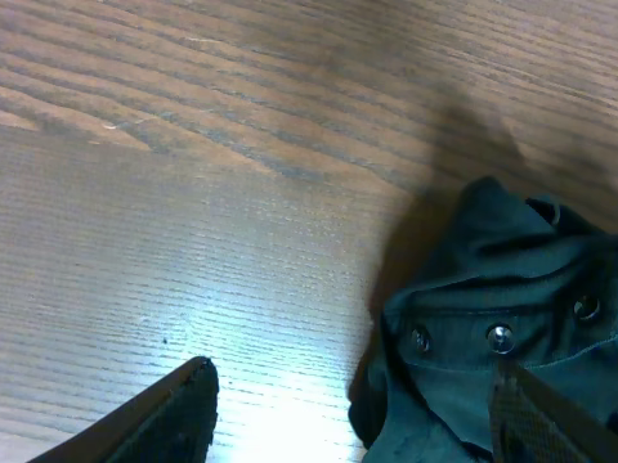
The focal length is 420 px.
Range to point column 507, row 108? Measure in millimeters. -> ~262 millimeters
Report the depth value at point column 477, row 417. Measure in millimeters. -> ~205 millimeters
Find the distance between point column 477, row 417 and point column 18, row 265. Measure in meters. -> ~0.267 meters
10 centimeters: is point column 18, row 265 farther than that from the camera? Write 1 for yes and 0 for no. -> 1
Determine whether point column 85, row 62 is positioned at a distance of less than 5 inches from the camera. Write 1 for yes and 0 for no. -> 0
